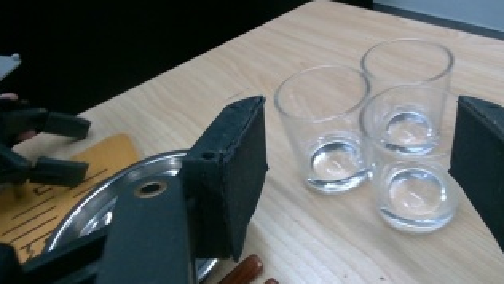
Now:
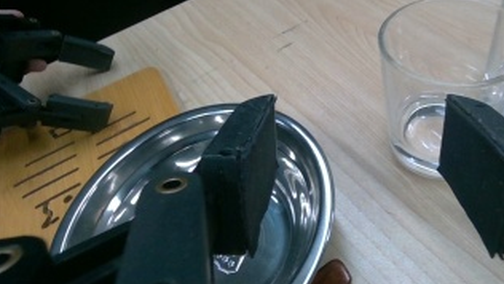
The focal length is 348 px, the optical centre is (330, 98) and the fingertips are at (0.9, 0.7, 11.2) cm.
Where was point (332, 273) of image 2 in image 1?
[248, 263]
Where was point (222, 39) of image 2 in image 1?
[180, 106]
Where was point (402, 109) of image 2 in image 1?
[308, 147]
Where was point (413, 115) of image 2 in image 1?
[317, 151]
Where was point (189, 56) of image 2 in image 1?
[152, 122]
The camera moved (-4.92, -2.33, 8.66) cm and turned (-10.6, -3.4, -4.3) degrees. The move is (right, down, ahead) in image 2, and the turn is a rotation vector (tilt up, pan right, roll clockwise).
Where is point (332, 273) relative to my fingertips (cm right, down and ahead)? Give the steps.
In image 1: (248, 263)
Lens distortion: small
With the camera's turn undone = (248, 263) rotated by (10.6, 3.4, 4.3) degrees = (265, 183)
Disparity in y = 183 - 273 = -90 px
Pixels from centre = 183 - 98 = 85 px
Depth = (focal length · move down - pixels from centre · move ahead) / disparity = (348 · (-2.33) - 85 · 8.66) / (-90) = (-810.84 - 736.1) / (-90) = -1546.94 / (-90) = 17.2 cm
Right of the camera = (x - centre x) · depth / focal length = (332 - 330) · 17.2 / 348 = 0.1 cm
Down from the camera = (y - centre y) · depth / focal length = (273 - 98) · 17.2 / 348 = 8.6 cm
From the fingertips = (right, down, depth) - fingertips = (0.1, 8.6, 17.2) - (0.9, 0.7, 11.2) = (-0.8, 7.9, 6.0) cm
If I closed now, would that point be between the fingertips? no
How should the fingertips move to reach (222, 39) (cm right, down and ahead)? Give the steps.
In image 1: (180, 106)
Lens distortion: small
With the camera's turn undone = (180, 106) rotated by (10.6, 3.4, 4.3) degrees = (204, 31)
Disparity in x = 204 - 222 = -18 px
Pixels from centre = 204 - 330 = -126 px
Depth = (focal length · move right - pixels from centre · move ahead) / disparity = (348 · (-4.92) - (-126) · 8.66) / (-18) = (-1712.16 - (-1091.16)) / (-18) = -621 / (-18) = 34.5 cm
Right of the camera = (x - centre x) · depth / focal length = (222 - 330) · 34.5 / 348 = -10.7 cm
Down from the camera = (y - centre y) · depth / focal length = (39 - 98) · 34.5 / 348 = -5.8 cm
From the fingertips = (right, down, depth) - fingertips = (-10.7, -5.8, 34.5) - (0.9, 0.7, 11.2) = (-11.6, -6.5, 23.3) cm
If I closed now, would that point be between the fingertips? no
